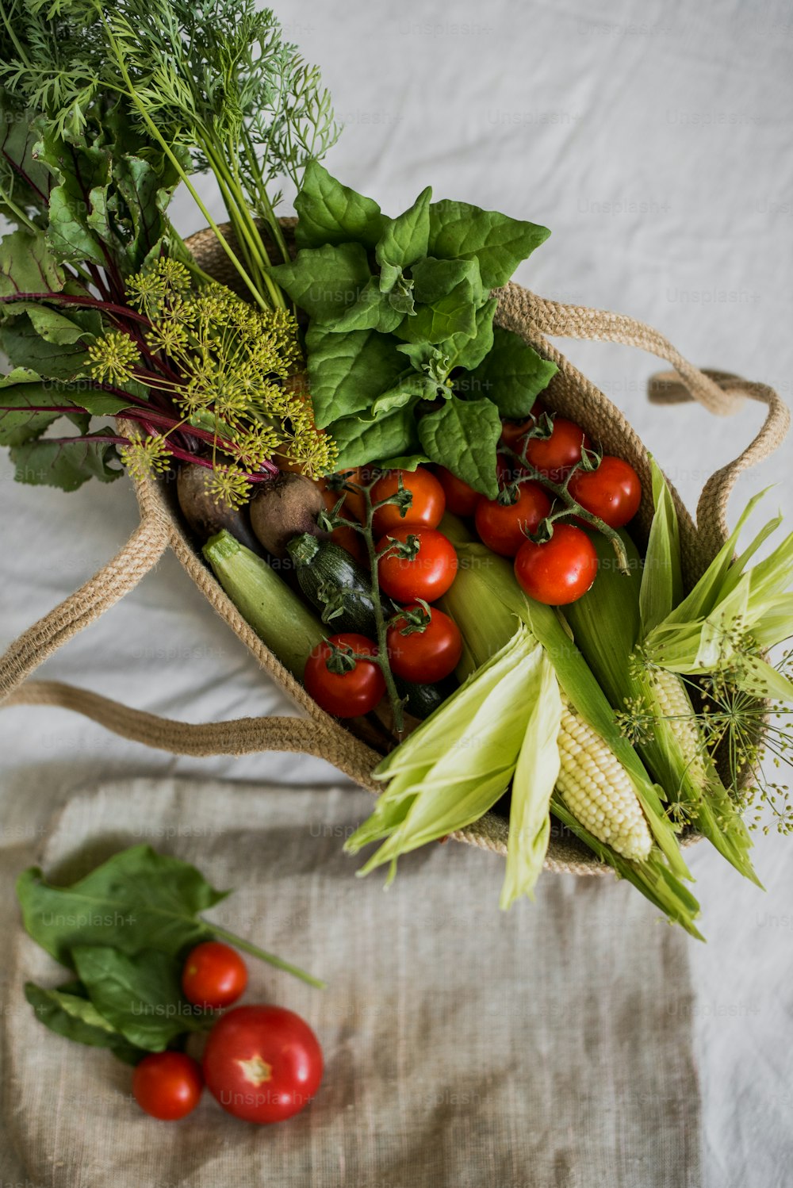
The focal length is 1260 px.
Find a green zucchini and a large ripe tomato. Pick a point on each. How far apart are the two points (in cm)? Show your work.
Green zucchini: pixel (265, 601), depth: about 73.6 cm
Large ripe tomato: pixel (262, 1063), depth: about 80.0 cm
Difference in the image plane: about 29.3 cm
Depth difference = 80.0 - 73.6 = 6.4 cm
Straight-line distance = sqrt(difference in the image plane^2 + depth difference^2) = sqrt(29.3^2 + 6.4^2) = 30.0 cm
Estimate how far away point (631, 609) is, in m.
0.73
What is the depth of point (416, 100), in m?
0.96
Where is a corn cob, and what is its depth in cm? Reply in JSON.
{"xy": [577, 738], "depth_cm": 68.5}
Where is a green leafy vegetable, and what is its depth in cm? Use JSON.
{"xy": [412, 326], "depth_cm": 70.8}
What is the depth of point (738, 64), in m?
0.96
